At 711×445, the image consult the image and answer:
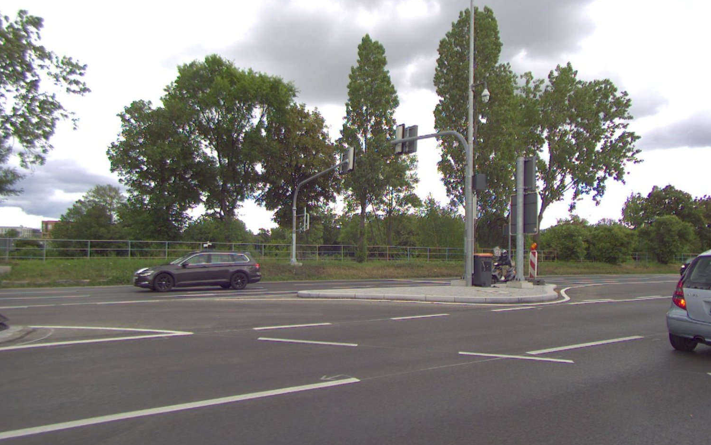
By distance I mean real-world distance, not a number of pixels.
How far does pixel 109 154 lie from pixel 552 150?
40708mm

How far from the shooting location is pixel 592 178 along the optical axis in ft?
158

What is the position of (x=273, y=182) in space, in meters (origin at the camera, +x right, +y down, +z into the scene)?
(-6.69, -3.12, 37.80)

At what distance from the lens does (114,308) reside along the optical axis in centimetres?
1043

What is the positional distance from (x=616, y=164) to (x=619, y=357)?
147 feet

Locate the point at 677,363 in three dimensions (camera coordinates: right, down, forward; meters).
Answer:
(4.31, 1.82, 6.46)

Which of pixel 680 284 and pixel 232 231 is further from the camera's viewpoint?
pixel 232 231

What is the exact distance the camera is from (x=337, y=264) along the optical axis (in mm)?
30135

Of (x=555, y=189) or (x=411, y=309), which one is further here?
(x=555, y=189)

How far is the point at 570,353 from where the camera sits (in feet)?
22.6

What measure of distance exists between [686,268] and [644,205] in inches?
2891

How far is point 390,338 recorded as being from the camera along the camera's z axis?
24.6 feet

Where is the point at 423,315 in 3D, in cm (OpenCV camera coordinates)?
(143, 188, 996)

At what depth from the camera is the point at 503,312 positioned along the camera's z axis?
10.6 m

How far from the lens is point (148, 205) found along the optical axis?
29.4 meters

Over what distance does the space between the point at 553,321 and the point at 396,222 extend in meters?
34.4

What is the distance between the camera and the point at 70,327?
7.77 meters

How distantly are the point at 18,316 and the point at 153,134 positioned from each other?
21789 millimetres

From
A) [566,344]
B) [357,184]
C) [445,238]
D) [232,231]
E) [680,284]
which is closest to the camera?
[680,284]

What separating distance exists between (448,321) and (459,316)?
56cm

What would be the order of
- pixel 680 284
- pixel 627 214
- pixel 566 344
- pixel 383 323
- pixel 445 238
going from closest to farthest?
pixel 680 284 < pixel 566 344 < pixel 383 323 < pixel 445 238 < pixel 627 214

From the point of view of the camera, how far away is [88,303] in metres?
11.7

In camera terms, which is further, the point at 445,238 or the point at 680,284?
the point at 445,238
